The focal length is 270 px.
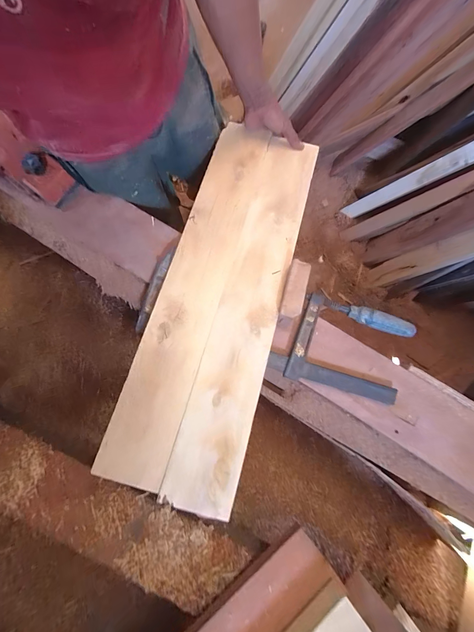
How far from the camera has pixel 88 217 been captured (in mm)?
588

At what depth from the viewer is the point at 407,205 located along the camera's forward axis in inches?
43.19

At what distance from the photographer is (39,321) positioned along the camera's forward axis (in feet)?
2.535

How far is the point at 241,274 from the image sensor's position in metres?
0.520

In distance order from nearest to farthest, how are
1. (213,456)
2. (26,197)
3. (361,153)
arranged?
(213,456), (26,197), (361,153)

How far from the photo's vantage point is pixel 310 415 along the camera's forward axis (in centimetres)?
56.7

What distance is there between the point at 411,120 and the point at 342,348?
48.78 inches

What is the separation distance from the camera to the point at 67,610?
71.3 cm

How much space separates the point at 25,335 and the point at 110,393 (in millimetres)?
294

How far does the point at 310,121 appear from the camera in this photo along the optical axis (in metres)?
1.181

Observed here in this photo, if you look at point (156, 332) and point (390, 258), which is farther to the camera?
point (390, 258)

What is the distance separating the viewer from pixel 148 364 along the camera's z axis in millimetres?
460

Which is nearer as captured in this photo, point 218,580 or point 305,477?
point 218,580

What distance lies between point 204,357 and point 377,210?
114.0 centimetres

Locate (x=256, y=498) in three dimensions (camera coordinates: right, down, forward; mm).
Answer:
(53, 500, 750)

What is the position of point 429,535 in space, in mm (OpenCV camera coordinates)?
(500, 571, 712)

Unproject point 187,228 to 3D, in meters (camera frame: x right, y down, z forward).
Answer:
(-0.097, -0.172, 0.540)

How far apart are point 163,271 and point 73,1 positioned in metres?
0.352

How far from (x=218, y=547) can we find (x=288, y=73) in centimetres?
145.1

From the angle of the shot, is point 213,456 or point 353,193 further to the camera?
point 353,193

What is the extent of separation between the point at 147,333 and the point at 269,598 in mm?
442

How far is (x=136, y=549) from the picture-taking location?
1.516 ft

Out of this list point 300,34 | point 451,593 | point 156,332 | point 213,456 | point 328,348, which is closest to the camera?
point 213,456
